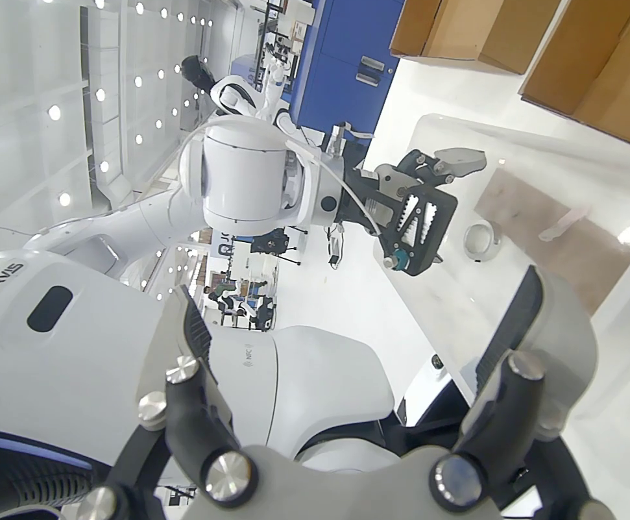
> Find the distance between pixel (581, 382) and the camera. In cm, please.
6.7
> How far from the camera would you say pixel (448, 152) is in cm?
31.1
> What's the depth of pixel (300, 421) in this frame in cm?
40.7
